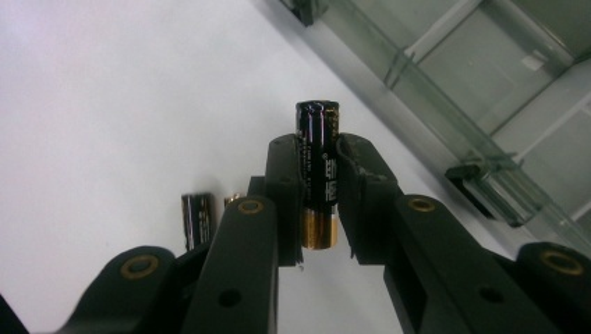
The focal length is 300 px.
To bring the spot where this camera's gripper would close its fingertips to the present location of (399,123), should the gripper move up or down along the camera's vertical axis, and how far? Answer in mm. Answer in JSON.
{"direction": "up", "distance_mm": 26}

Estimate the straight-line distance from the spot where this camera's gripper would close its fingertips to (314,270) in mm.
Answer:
52

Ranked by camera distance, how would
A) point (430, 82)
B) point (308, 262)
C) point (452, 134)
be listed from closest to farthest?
point (430, 82) < point (452, 134) < point (308, 262)

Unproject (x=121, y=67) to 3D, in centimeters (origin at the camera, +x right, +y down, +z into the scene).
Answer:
(-9.0, -5.2, 15.7)

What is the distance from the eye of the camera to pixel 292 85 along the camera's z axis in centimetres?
14.5

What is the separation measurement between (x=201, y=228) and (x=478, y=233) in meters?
0.124

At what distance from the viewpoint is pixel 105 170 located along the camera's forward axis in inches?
6.23

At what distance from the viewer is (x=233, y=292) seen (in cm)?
5.1

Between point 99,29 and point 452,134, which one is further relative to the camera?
point 99,29

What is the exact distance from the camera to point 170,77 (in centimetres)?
15.4

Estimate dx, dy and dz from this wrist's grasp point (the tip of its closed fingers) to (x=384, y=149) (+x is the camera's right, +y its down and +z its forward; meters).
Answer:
(0.032, -0.014, 0.026)

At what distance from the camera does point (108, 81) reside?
15.8cm

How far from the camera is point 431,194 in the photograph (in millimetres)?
136

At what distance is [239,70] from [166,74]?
0.038 metres

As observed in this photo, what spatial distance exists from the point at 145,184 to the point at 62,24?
10.0 centimetres

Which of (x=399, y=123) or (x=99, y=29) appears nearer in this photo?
(x=399, y=123)

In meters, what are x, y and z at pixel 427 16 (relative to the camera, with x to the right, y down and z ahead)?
(0.060, -0.068, 0.136)

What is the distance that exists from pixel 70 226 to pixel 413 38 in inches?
7.77

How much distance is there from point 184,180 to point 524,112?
0.157 metres

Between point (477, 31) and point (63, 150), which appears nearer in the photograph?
point (477, 31)

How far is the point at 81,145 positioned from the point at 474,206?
0.638 ft

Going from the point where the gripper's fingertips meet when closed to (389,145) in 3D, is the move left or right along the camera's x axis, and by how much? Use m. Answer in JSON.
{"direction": "right", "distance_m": 0.034}

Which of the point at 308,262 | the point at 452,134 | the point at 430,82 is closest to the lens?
the point at 430,82

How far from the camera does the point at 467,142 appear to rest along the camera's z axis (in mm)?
103

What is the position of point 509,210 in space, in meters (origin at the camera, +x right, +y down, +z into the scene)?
(0.075, 0.015, 0.105)

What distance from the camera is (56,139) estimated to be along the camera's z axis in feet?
0.534

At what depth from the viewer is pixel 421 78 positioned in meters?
0.098
